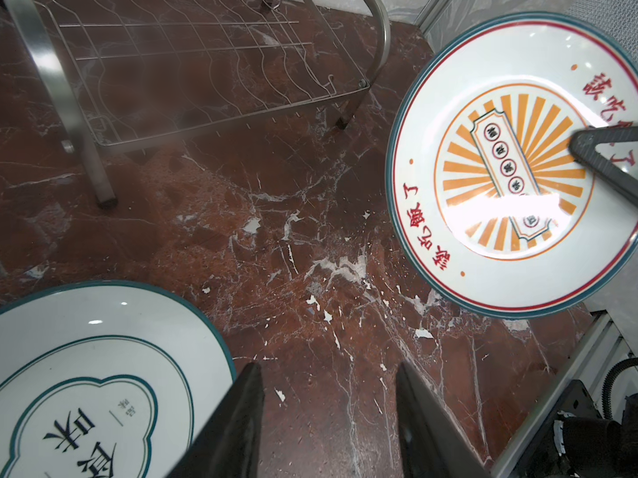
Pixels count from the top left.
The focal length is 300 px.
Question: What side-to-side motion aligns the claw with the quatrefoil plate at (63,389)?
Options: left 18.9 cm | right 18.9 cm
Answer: left 18.9 cm

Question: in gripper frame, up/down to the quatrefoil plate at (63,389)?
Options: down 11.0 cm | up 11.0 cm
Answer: down 11.0 cm

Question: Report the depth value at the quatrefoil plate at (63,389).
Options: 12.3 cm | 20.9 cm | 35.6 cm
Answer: 20.9 cm

